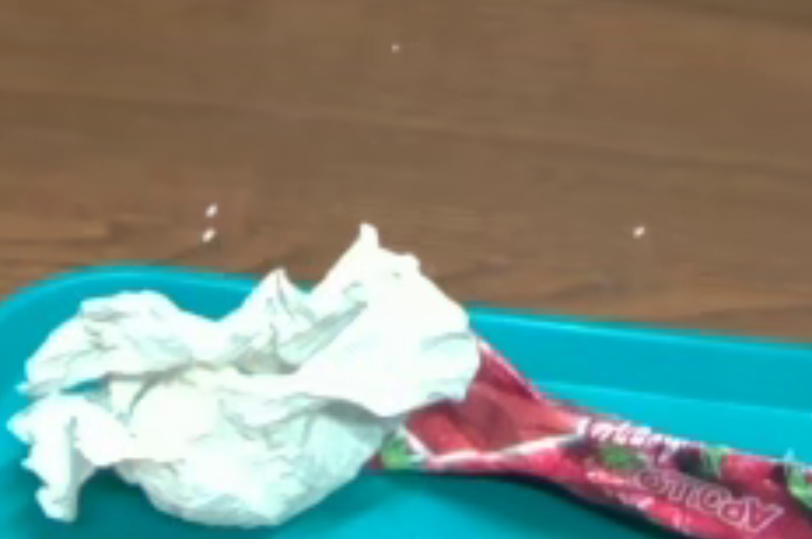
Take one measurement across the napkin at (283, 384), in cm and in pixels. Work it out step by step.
Real span ≈ 11.2 cm
Edges: (25, 455), (471, 333)
Span in the image = sqrt((471 - 25)^2 + (455 - 333)^2) = 462 px
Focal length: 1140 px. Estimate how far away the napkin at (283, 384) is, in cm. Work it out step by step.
Distance = focal length * real span / span in the image = 1140 * 11.2 / 462 = 27.6 cm
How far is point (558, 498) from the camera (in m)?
0.311
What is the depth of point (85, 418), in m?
0.275
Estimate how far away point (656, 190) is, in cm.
45.9
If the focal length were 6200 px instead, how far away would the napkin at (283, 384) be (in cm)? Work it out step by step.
Distance = focal length * real span / span in the image = 6200 * 11.2 / 462 = 150.3 cm
